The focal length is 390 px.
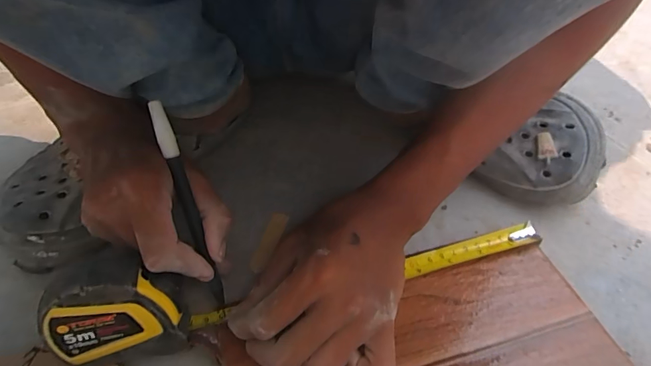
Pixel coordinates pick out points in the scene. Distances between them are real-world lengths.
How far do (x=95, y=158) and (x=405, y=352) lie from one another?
0.242 m

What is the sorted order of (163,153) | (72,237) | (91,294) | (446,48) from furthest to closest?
(72,237) → (163,153) → (91,294) → (446,48)

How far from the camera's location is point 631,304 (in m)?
0.298

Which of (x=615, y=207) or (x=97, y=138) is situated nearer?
(x=97, y=138)

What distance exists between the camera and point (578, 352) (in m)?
0.255

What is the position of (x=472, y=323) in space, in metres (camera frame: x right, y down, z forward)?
(0.102, 0.097, 0.270)

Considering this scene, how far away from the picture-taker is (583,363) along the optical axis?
251 millimetres

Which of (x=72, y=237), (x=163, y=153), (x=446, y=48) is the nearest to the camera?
(x=446, y=48)

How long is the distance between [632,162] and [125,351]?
18.77 inches

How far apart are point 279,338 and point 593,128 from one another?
0.308 m

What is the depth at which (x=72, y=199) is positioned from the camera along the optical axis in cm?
30.5

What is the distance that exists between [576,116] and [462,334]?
216mm

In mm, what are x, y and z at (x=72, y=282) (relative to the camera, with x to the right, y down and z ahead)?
(-144, 57, 221)

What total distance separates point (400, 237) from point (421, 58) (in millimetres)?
124

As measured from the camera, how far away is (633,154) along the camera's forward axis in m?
0.399

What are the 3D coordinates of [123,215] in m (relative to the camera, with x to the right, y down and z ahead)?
(-0.120, 0.019, 0.232)

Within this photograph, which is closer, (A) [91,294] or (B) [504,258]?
(A) [91,294]

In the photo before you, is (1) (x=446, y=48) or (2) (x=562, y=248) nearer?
(1) (x=446, y=48)

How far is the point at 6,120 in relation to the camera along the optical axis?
429mm

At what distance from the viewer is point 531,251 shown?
30.7 centimetres

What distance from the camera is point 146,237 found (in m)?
0.227

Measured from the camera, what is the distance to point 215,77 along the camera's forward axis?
31.3cm

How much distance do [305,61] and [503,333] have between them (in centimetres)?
27.4
